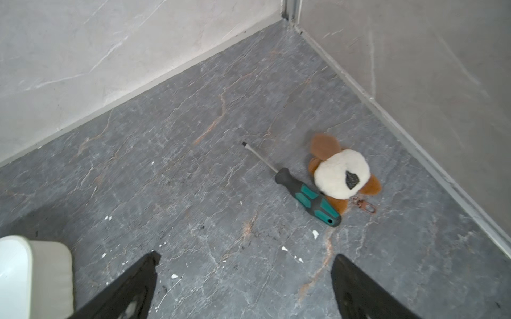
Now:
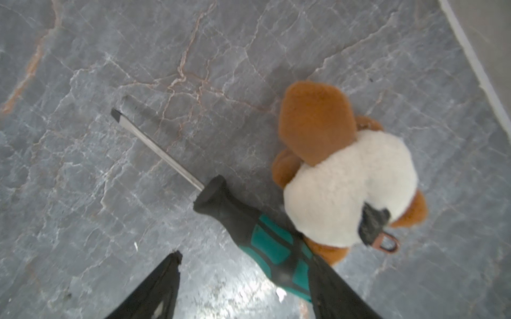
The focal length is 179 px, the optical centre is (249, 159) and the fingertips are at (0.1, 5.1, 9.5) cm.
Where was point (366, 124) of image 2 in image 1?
[346, 148]
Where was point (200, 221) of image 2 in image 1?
[273, 192]
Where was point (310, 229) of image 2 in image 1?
[326, 184]
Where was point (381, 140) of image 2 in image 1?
[350, 151]
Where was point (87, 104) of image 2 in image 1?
[229, 141]
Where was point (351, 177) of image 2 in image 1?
[339, 162]
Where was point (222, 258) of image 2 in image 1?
[283, 212]
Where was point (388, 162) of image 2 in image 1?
[353, 157]
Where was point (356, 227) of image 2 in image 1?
[344, 180]
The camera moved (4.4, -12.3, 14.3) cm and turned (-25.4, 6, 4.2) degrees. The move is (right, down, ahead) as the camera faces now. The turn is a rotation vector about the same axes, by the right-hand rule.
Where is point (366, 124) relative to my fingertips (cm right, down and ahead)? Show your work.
Match in image 1: (346, 148)
Lens distortion: small
Without the rotation = (346, 148) rotated by (25.4, -6, -4.2) degrees = (330, 56)
Shift in y = 56 - 124 = -68 px
Pixels from centre = 56 - 159 = -103 px
Depth = (focal length × move down - pixels from centre × move ahead) / shift = (179 × (-12.3) - (-103) × 14.3) / (-68) = (-2201.7 - (-1472.9)) / (-68) = -728.8 / (-68) = 10.7 cm
Right of the camera = (x - centre x) × depth / focal length = (366 - 249) × 10.7 / 179 = 7.0 cm
Down from the camera = (y - centre y) × depth / focal length = (124 - 159) × 10.7 / 179 = -2.1 cm
Offset = (right, down, depth) - fingertips = (7.0, -2.1, 10.7) - (0.1, 5.1, 9.5) = (6.9, -7.2, 1.2) cm
Between the fingers? no
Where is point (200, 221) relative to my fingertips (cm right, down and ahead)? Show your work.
Match in image 1: (273, 192)
Lens distortion: small
Without the rotation = (273, 192) rotated by (25.4, -6, -4.2) degrees = (253, 110)
Shift in y = 110 - 221 = -111 px
Pixels from centre = 110 - 159 = -49 px
Depth = (focal length × move down - pixels from centre × move ahead) / shift = (179 × (-12.3) - (-49) × 14.3) / (-111) = (-2201.7 - (-700.7)) / (-111) = -1501 / (-111) = 13.5 cm
Right of the camera ≈ -3.7 cm
Down from the camera ≈ 4.4 cm
Offset = (right, down, depth) - fingertips = (-3.7, 4.4, 13.5) - (0.1, 5.1, 9.5) = (-3.8, -0.7, 4.0) cm
Between the fingers? no
